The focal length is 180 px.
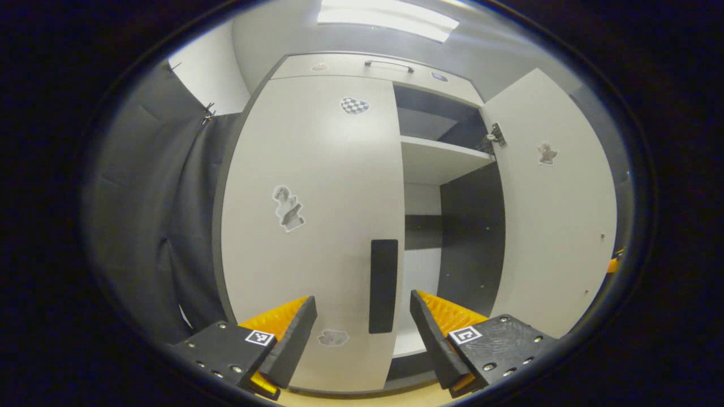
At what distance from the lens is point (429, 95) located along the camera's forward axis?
1.046ft

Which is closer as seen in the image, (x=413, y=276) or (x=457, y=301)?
(x=457, y=301)

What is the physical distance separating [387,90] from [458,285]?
1.931ft

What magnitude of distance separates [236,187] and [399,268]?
0.813 feet

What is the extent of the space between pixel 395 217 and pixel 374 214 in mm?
28

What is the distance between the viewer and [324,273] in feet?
0.68

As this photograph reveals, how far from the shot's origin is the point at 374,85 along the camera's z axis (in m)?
0.27

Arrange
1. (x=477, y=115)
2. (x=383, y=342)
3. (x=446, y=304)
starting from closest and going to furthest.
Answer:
(x=446, y=304)
(x=383, y=342)
(x=477, y=115)

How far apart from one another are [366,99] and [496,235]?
412mm

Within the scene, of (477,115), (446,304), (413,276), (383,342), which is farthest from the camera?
(413,276)

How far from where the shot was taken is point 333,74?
0.862ft

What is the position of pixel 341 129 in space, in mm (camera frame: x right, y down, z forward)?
(-28, -127, 238)

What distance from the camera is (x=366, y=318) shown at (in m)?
0.20

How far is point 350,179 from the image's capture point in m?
0.23

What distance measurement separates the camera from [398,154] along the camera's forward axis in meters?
0.24

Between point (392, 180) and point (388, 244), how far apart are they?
96 mm

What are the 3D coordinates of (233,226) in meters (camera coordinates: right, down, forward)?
(-0.170, 0.031, 0.197)

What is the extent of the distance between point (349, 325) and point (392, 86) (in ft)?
1.51

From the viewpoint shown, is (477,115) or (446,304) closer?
(446,304)

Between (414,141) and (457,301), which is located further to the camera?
(457,301)

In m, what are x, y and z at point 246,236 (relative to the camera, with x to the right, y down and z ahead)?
(-0.149, 0.044, 0.198)

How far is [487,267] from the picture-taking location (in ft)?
1.09

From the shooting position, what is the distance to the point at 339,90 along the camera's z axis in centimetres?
25.3
